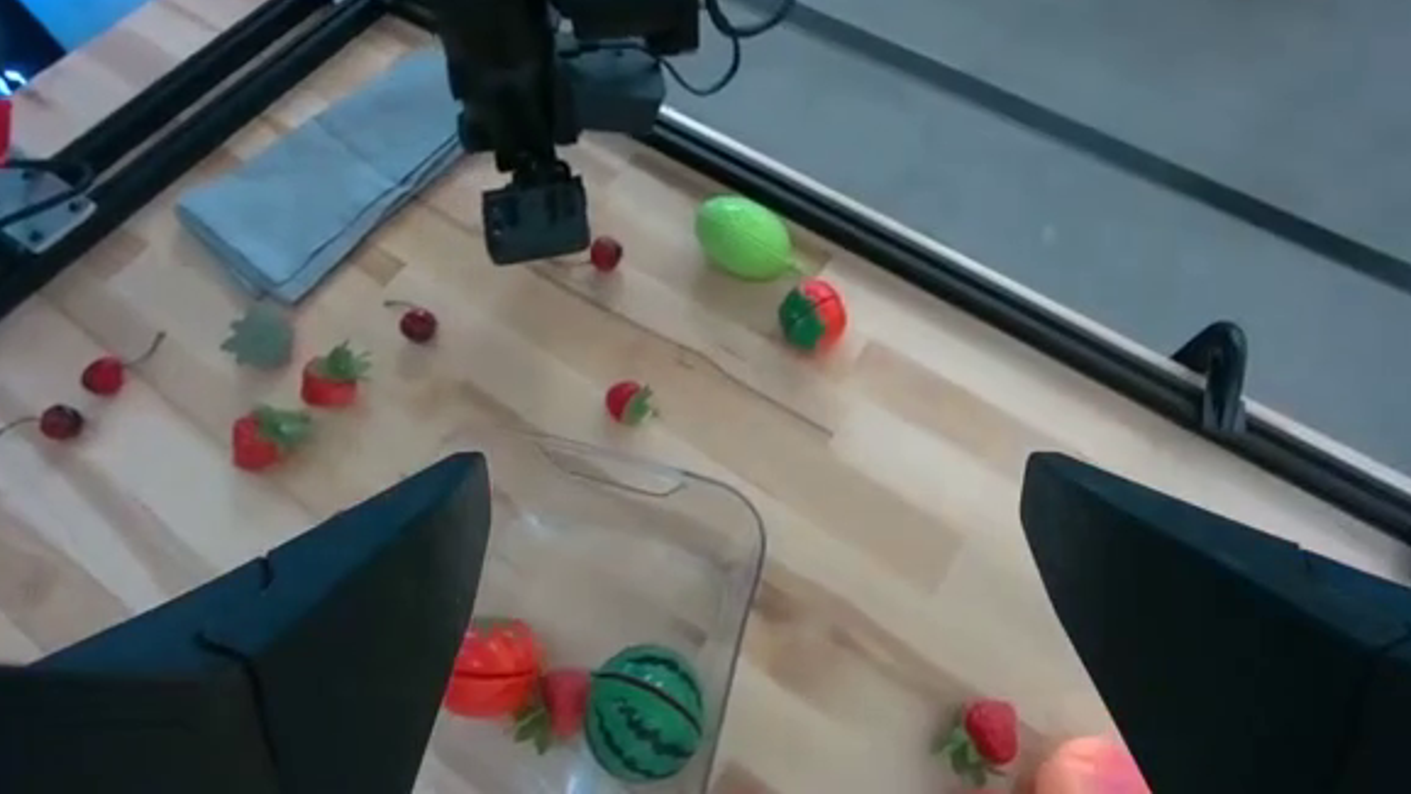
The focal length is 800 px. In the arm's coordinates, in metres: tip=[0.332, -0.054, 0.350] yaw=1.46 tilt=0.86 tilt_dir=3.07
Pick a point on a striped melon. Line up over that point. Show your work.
Striped melon: pixel (645, 697)
Where the gripper would land: (753, 708)
Gap right in the picture ≈ -0.051 m
Gap up in the picture ≈ -0.001 m
Picture right, in the arm's axes = (cos(yaw), sin(yaw)) = (cos(1.46), sin(1.46)) = (0.111, 0.994)
Picture up, in the arm's axes = (-sin(yaw), cos(yaw)) = (-0.994, 0.111)
Move = gap right × picture right + gap up × picture up = -0.051 × (0.111, 0.994) + (-0.001) × (-0.994, 0.111) = (-0.005, -0.051) m
New position = tip + move = (0.332, -0.054) + (-0.005, -0.051) = (0.327, -0.105) m
Distance to move = √((-0.005)² + (-0.051)²) = 0.051 m
Lined up before moving (within 0.02 m)? 0.051 ≥ 0.02, so no
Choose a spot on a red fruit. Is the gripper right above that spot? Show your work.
Red fruit: pixel (494, 680)
Where the gripper would land: (753, 708)
Gap right in the picture ≈ -0.127 m
Gap up in the picture ≈ 0.008 m
Picture right, in the arm's axes = (cos(yaw), sin(yaw)) = (cos(1.46), sin(1.46)) = (0.111, 0.994)
Picture up, in the arm's axes = (-sin(yaw), cos(yaw)) = (-0.994, 0.111)
Move = gap right × picture right + gap up × picture up = -0.127 × (0.111, 0.994) + 0.008 × (-0.994, 0.111) = (-0.022, -0.125) m
New position = tip + move = (0.332, -0.054) + (-0.022, -0.125) = (0.310, -0.179) m
Distance to move = √((-0.022)² + (-0.125)²) = 0.127 m
Lined up (within 0.02 m)? 0.127 ≥ 0.02, so no
